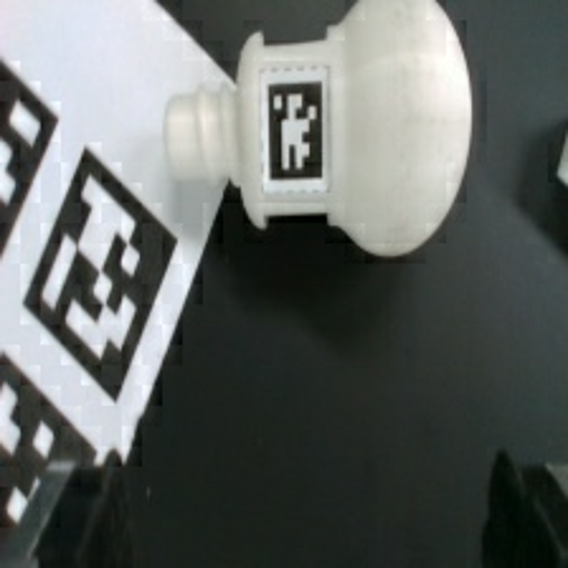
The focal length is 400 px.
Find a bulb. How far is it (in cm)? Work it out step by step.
Location: (366, 128)
Opposite edges: (166, 128), (470, 128)
Size in pixels = 470 - 166 = 304 px
Actual size ≈ 11.6 cm
Distance = focal length · actual size / size in pixels = 400 · 11.6 / 304 = 15.3 cm
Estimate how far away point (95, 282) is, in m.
0.179
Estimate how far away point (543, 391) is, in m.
0.195
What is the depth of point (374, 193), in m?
0.144
